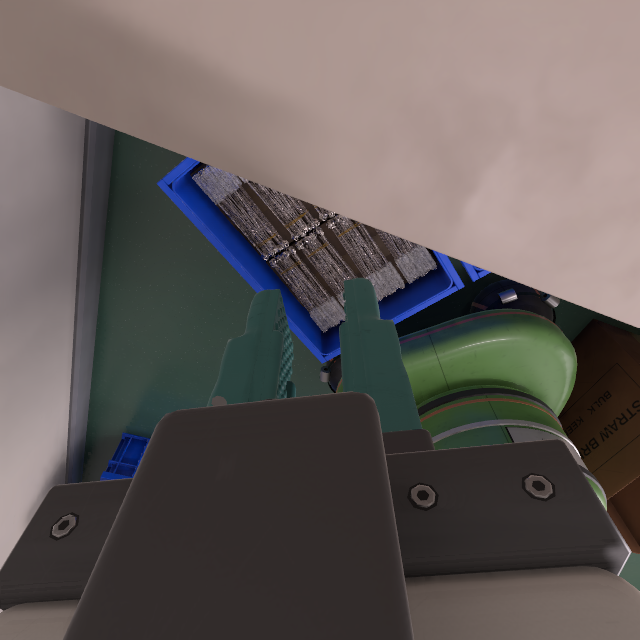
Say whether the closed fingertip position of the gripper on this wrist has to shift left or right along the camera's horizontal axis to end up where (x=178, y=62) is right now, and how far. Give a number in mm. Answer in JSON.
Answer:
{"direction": "left", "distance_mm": 54}

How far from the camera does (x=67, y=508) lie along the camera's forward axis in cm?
7.3

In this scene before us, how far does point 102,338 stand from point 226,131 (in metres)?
1.121

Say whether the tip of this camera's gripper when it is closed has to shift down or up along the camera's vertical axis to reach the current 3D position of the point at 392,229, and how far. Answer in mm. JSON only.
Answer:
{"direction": "up", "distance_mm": 42}

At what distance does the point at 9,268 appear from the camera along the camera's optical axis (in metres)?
0.642

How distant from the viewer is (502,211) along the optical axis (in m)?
0.192

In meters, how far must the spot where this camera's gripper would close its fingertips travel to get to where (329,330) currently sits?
0.706

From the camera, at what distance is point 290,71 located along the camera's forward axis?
0.524 feet

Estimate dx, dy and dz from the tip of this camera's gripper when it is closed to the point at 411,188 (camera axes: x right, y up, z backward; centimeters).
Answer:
(4.3, 5.8, -2.7)

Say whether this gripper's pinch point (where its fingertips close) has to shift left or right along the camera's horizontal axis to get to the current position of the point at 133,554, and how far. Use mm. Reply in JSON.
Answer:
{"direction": "left", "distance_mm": 18}

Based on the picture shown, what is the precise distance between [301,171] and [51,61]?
105 millimetres

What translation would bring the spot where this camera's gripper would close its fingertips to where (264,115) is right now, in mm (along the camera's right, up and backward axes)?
(-22, 83, -10)

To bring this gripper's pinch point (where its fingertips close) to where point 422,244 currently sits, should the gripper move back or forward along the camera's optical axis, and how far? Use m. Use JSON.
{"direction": "forward", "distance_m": 0.043}

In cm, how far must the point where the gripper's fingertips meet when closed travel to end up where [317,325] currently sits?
70.3

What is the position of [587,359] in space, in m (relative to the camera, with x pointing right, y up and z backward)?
(0.708, -0.105, -1.074)

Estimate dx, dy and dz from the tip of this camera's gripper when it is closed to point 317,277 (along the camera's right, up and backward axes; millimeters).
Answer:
(-4, 81, -634)

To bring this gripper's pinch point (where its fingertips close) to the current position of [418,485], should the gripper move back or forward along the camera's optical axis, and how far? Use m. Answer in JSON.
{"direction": "back", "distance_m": 0.092}

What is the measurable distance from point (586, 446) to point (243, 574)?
1205mm

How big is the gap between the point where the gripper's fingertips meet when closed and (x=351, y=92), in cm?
9.1

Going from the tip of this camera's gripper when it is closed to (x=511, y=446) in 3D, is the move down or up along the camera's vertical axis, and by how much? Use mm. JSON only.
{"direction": "down", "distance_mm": 24}
